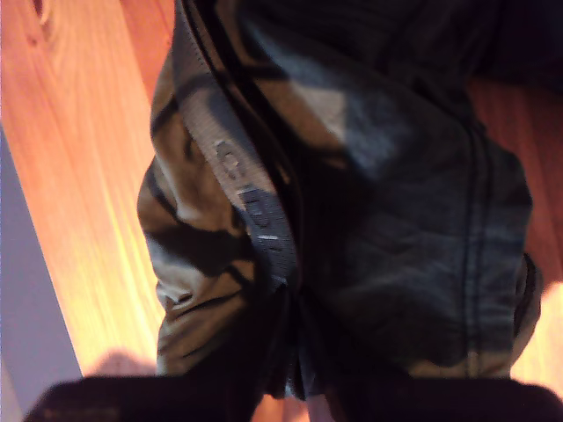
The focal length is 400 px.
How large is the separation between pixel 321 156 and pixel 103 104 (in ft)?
0.373

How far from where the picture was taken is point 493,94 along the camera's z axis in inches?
5.42

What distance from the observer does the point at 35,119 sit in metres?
0.195

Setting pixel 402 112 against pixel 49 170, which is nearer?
pixel 402 112

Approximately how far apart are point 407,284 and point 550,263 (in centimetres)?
5.5

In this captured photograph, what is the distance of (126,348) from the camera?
204 millimetres

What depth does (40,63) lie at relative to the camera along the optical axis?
0.189 meters

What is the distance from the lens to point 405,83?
0.122 metres

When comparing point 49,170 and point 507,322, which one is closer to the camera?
point 507,322

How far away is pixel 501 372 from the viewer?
13.0cm

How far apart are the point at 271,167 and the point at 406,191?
4.2cm

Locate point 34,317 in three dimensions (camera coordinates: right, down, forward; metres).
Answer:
(-0.141, 0.060, 0.226)

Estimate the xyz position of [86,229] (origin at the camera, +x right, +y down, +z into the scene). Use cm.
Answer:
(-9.8, 0.9, 19.8)

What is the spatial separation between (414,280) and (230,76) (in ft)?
0.288

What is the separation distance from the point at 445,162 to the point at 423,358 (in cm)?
6.5

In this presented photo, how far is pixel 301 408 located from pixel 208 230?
0.093 meters

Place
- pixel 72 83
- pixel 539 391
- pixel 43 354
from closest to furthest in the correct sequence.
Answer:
1. pixel 539 391
2. pixel 72 83
3. pixel 43 354

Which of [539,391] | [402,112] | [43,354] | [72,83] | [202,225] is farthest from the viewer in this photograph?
[43,354]

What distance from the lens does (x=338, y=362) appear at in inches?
3.26

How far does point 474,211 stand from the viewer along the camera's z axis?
0.390 ft

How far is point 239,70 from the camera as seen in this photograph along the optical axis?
12.8 centimetres

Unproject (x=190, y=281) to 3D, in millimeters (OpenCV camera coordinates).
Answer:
(-37, 27, 152)

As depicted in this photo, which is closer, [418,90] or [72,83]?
[418,90]
